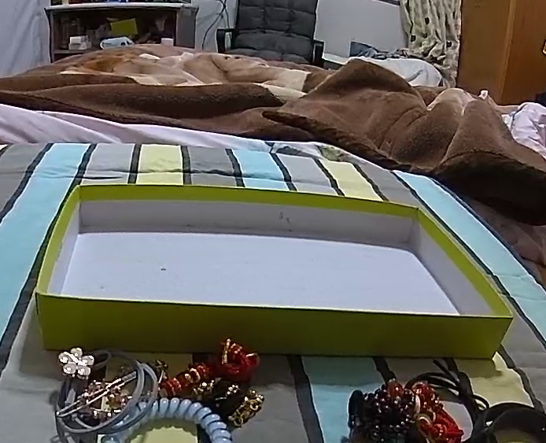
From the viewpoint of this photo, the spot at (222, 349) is 21.9 centimeters away.
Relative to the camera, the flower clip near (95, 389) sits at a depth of 19.8 centimeters.
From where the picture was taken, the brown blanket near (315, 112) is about 85.3 centimeters away.
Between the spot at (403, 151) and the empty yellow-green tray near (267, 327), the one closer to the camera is the empty yellow-green tray near (267, 327).
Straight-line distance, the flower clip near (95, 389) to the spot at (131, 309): 4.2 centimeters.
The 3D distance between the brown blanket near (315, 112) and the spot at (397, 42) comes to 215.7 centimeters.
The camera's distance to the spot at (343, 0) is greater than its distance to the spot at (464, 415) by 239.7 centimeters.
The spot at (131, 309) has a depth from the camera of 21.9 centimeters.
